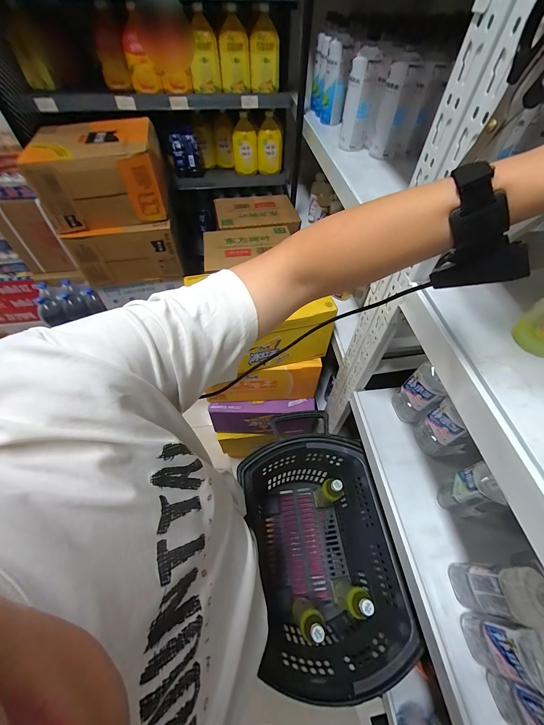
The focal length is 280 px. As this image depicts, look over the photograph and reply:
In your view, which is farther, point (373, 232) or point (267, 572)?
point (267, 572)

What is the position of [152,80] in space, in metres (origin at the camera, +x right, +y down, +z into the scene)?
(-0.402, -0.945, 0.931)

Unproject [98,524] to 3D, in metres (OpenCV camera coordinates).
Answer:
(-0.113, 0.105, 0.181)

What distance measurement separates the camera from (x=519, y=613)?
0.391m

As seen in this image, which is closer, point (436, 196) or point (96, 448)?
point (96, 448)

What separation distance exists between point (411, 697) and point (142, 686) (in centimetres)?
95.1

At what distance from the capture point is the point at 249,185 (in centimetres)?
120.8

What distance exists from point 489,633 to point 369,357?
48.0cm

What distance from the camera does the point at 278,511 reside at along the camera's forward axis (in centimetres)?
99.9

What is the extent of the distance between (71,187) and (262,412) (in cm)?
90.8

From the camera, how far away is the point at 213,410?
104.1 cm

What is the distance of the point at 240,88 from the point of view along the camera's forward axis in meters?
0.995

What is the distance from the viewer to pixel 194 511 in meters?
0.264

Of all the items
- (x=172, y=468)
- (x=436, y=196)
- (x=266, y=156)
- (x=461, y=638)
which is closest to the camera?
(x=436, y=196)

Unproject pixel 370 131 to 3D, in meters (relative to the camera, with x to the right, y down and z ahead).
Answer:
(0.266, -0.623, 0.748)

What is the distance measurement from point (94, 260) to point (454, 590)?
1289 millimetres

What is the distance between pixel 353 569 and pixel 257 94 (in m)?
1.662

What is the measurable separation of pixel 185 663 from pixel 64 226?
1.116 metres

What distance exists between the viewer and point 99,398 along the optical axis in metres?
0.192

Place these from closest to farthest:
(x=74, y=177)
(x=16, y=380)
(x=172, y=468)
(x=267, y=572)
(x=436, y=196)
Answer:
1. (x=16, y=380)
2. (x=436, y=196)
3. (x=172, y=468)
4. (x=74, y=177)
5. (x=267, y=572)

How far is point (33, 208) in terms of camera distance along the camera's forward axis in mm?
1191

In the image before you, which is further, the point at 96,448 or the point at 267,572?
the point at 267,572

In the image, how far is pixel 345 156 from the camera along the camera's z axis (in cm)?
81.9
